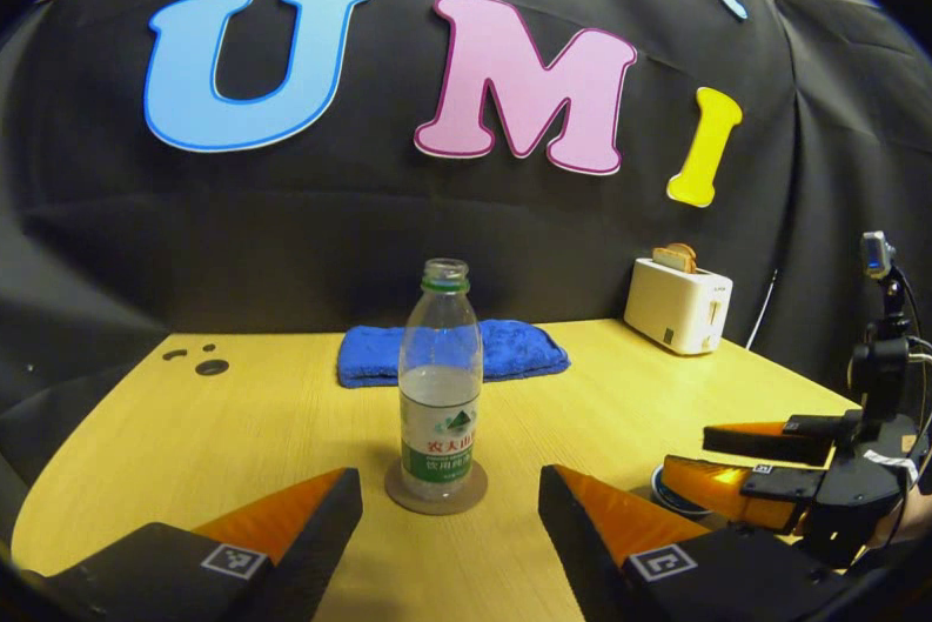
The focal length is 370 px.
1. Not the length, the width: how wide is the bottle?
About 2.4 inches
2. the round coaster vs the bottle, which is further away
The round coaster
